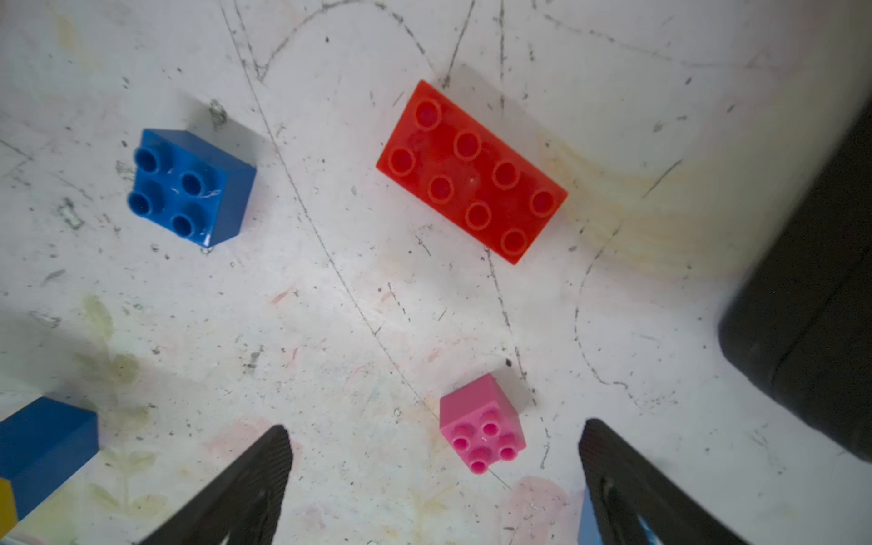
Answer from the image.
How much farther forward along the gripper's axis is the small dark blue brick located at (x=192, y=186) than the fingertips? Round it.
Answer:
The small dark blue brick located at (x=192, y=186) is 5cm ahead.
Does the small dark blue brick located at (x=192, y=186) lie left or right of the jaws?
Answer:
Confirmed: left.
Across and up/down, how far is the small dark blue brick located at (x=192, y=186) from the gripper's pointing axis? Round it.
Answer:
The alignment correction needed for the small dark blue brick located at (x=192, y=186) in the tool frame is 9cm left and 6cm up.
